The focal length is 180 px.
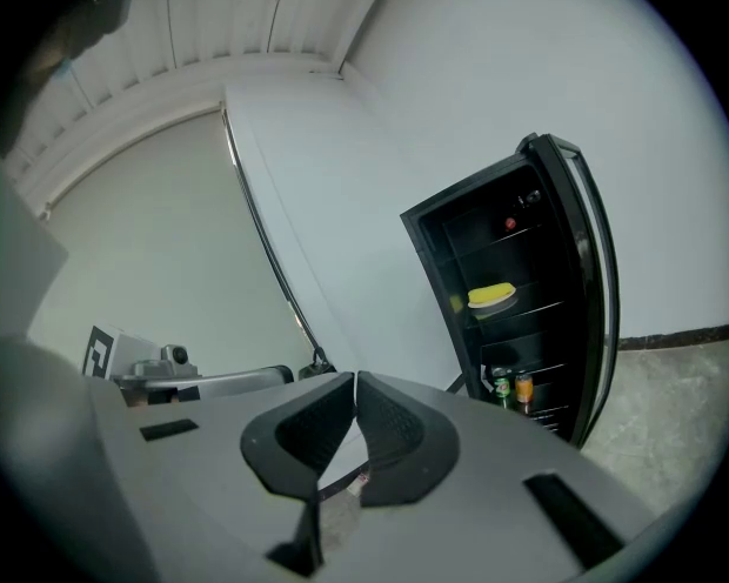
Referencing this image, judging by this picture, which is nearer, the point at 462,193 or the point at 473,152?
the point at 462,193

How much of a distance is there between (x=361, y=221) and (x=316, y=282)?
0.39m

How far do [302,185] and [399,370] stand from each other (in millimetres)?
1031

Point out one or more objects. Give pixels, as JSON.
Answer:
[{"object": "small orange drink container", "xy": [523, 390]}]

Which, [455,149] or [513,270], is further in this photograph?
[455,149]

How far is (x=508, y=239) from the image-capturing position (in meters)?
0.54

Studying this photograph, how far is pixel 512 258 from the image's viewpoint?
55.3 centimetres

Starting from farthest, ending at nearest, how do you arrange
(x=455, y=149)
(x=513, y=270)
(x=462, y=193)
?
(x=455, y=149)
(x=513, y=270)
(x=462, y=193)

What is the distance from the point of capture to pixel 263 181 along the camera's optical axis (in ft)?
2.20

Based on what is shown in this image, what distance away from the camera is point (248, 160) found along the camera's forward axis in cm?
64.8

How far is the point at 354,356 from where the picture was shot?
76.8 centimetres

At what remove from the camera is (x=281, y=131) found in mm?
712

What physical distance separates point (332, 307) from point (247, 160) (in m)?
0.83

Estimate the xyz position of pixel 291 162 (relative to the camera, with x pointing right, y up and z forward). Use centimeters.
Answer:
(-36.1, 63.6, 72.1)

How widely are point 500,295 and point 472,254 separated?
0.651 ft

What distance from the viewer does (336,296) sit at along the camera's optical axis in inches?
29.81

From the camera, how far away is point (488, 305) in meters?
0.53

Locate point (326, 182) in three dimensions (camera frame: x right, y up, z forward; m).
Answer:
(-0.189, 0.542, 0.790)
